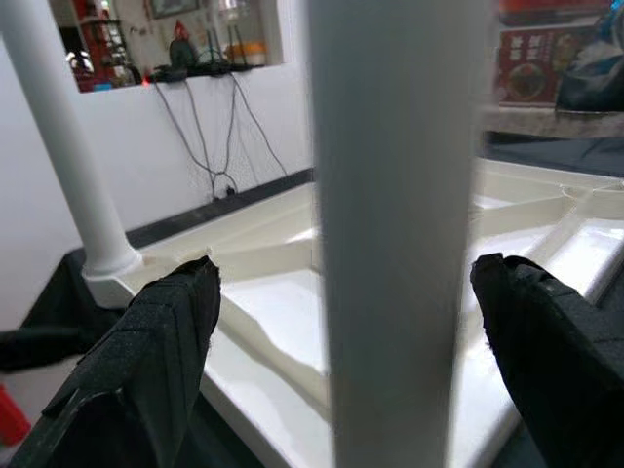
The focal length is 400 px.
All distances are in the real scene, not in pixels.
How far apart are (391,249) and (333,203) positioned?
0.048ft

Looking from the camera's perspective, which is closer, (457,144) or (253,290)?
(457,144)

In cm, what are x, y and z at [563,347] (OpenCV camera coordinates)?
(4.3, 2.0, 6.8)

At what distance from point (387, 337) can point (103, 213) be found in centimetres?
37.1

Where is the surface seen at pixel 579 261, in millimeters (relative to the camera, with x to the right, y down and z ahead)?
(218, 27, 324)

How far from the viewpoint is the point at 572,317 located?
0.07 meters

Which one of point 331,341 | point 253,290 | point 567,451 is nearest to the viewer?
point 567,451

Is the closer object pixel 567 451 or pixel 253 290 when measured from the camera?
pixel 567 451

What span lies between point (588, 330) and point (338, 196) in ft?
0.16

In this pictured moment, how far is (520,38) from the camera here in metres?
1.00

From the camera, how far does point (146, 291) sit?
0.09 meters

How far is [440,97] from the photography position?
0.07 m

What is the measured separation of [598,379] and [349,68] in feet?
0.21

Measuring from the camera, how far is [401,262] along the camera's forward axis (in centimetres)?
8.0

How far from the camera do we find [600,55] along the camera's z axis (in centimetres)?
91.7

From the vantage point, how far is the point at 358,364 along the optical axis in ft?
0.30

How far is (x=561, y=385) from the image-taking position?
6.9cm

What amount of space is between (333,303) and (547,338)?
42mm

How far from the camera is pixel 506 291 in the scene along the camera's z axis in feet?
0.27

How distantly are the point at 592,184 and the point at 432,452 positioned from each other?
464 mm

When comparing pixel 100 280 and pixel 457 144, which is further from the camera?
pixel 100 280

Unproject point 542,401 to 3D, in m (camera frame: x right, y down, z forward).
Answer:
(0.043, 0.032, 0.074)

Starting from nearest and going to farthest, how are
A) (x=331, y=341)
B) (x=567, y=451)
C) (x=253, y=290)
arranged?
1. (x=567, y=451)
2. (x=331, y=341)
3. (x=253, y=290)
